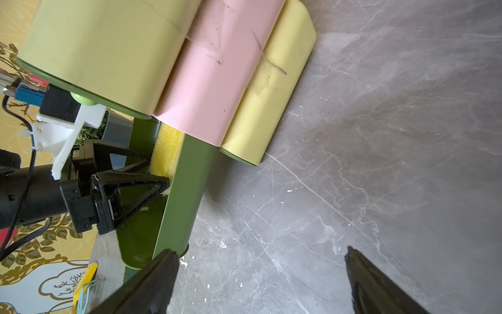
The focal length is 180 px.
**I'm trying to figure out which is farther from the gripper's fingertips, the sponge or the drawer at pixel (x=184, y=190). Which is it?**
sponge

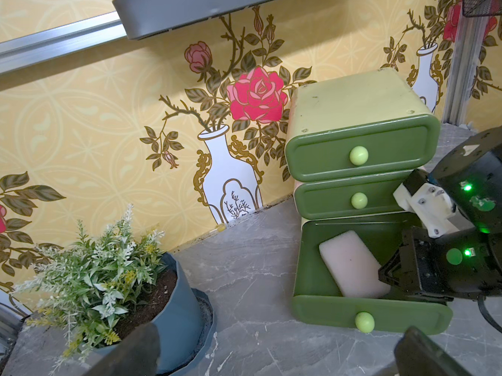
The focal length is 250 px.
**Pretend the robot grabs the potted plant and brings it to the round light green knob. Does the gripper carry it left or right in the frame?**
right

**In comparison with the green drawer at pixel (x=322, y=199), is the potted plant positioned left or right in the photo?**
left

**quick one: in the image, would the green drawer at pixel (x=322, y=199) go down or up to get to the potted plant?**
down

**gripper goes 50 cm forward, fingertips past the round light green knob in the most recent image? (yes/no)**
Yes

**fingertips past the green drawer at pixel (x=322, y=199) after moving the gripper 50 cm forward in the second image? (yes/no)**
Yes

